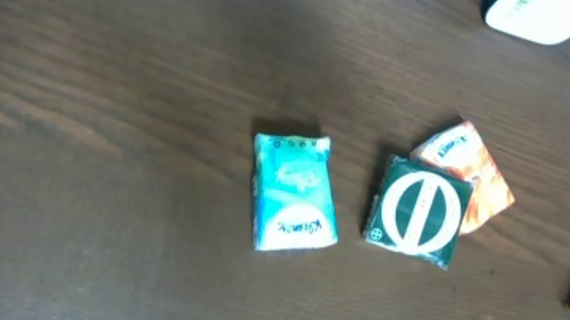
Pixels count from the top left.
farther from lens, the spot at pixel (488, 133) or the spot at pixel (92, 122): the spot at pixel (488, 133)
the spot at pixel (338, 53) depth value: 40.4 cm
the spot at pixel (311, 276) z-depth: 35.6 cm
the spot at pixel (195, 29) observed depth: 37.9 cm
